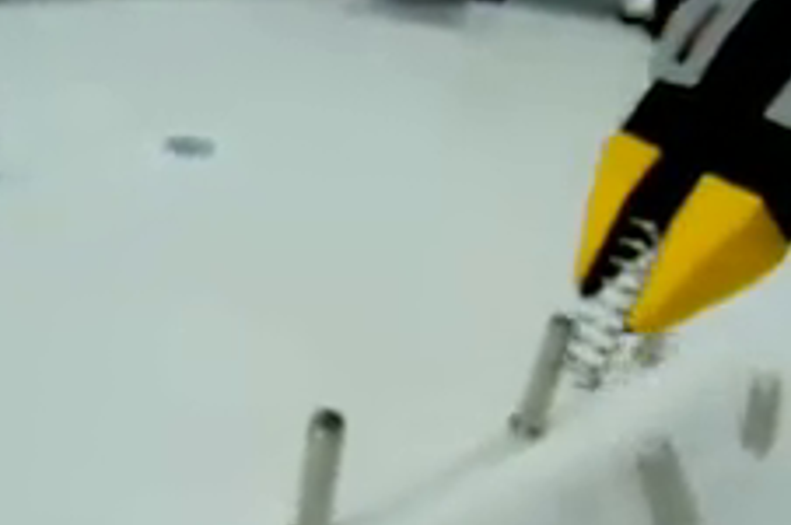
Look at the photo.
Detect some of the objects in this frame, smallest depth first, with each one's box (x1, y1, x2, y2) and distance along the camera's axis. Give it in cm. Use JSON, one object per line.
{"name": "metal cylinder", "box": [511, 315, 574, 441], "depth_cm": 31.3}
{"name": "small white object", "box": [742, 371, 780, 458], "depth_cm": 35.4}

